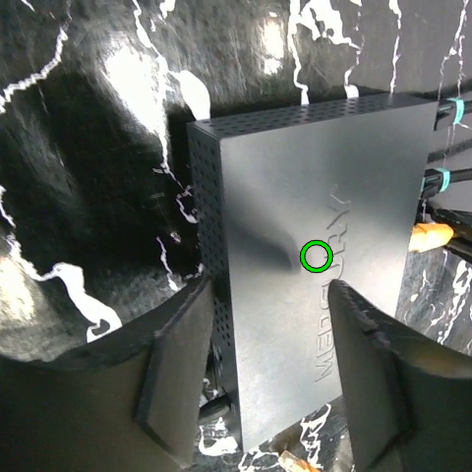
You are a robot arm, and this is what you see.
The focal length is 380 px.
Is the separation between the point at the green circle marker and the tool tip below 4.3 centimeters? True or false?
true
